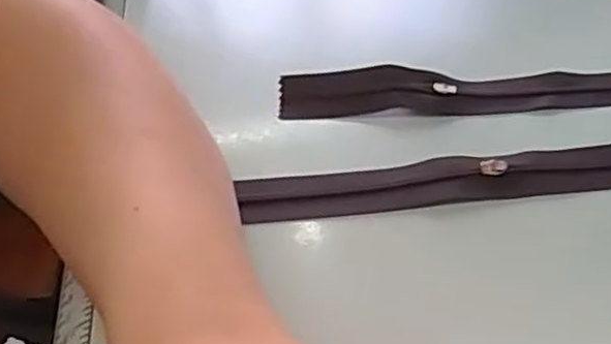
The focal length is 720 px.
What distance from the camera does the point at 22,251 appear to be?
70.8cm

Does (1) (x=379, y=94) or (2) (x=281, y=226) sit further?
(1) (x=379, y=94)

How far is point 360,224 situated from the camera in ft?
0.964

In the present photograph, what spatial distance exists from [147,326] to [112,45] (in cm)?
13.8

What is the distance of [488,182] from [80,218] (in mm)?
159

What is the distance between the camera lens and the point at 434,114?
0.333 metres

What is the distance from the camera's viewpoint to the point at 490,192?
0.291 metres

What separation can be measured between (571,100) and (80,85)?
0.215 metres

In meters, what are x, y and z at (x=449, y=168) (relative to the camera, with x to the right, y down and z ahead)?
(0.062, -0.001, 0.302)

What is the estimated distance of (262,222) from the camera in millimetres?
295

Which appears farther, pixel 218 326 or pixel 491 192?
pixel 491 192

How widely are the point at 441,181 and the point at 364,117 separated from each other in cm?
5.7

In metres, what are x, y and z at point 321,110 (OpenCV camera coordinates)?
(0.008, -0.029, 0.342)

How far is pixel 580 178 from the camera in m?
0.291

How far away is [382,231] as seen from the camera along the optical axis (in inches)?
11.64

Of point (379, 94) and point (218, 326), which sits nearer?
point (218, 326)

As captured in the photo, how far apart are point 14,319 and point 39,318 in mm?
18

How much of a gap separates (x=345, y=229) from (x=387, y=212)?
19 mm

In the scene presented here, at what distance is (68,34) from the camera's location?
29.0cm

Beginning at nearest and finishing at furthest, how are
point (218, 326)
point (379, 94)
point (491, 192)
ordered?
point (218, 326) → point (491, 192) → point (379, 94)

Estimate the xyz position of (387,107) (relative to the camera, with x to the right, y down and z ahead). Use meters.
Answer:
(0.038, -0.030, 0.334)

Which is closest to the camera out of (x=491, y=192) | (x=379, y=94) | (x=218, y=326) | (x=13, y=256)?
(x=218, y=326)

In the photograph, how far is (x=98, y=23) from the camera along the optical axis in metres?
0.298
